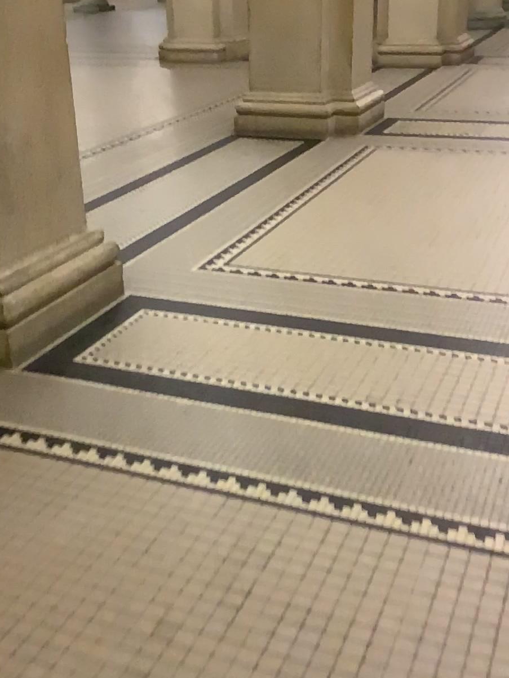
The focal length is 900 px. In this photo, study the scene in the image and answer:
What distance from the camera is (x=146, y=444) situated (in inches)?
96.0

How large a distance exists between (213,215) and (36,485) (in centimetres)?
245

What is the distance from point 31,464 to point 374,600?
0.99 meters

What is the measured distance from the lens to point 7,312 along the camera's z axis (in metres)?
2.83

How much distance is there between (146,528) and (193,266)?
73.9 inches

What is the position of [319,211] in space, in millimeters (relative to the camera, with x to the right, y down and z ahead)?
(327, -643, 4500)

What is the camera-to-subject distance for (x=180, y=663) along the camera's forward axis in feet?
5.51

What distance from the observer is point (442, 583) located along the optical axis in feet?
6.14

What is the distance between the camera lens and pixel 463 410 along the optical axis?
101 inches

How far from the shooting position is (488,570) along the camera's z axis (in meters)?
1.90

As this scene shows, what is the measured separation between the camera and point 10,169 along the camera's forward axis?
2.82 m

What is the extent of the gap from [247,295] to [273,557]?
1.64 metres

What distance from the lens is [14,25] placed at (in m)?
2.74

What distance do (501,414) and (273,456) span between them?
2.21ft

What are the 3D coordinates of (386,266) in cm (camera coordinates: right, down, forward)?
(55, -30, 374)

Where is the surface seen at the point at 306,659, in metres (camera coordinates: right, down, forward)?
(0.10, 0.59, 1.69)

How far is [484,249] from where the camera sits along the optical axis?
154 inches
